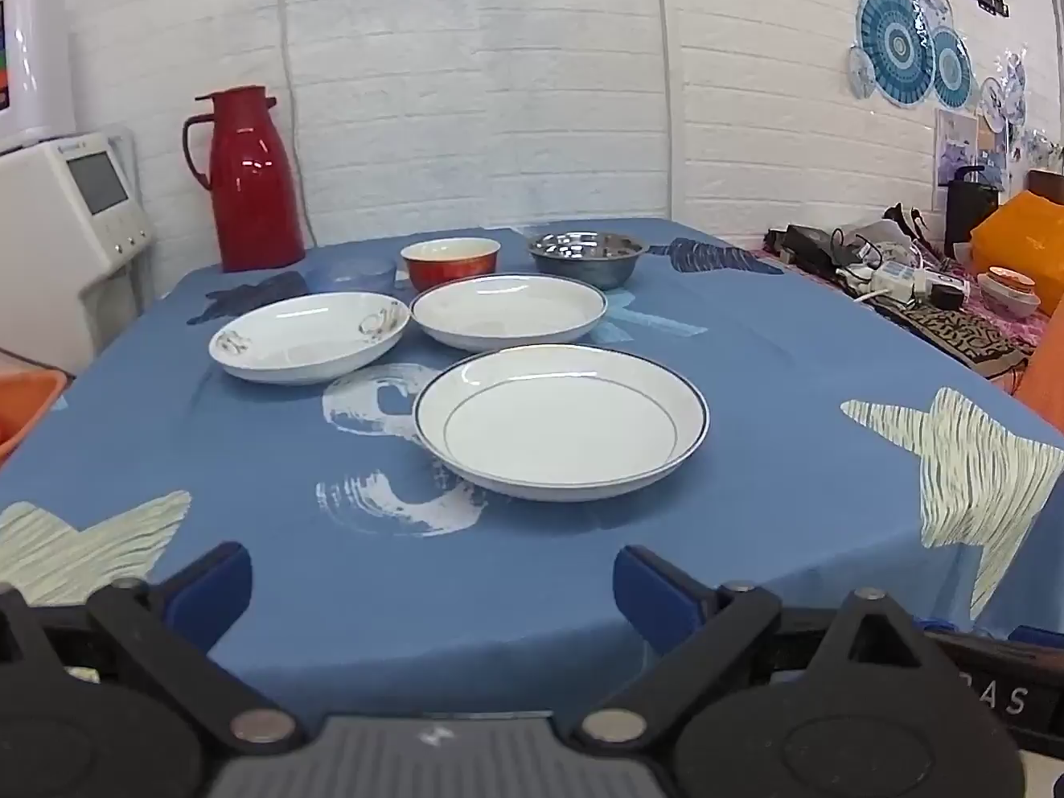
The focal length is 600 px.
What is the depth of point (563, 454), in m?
0.353
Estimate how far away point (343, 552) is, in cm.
30.1
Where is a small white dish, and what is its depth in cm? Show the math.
Location: (545, 424)
Endpoints: (415, 423), (708, 423)
Span in the image = 708 - 415 = 293 px
True span: about 17.4 cm
Distance = focal length * true span / span in the image = 600 * 17.4 / 293 = 35.6 cm
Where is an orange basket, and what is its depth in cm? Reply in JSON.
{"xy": [5, 405], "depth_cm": 77.3}
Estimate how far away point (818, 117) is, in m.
0.998
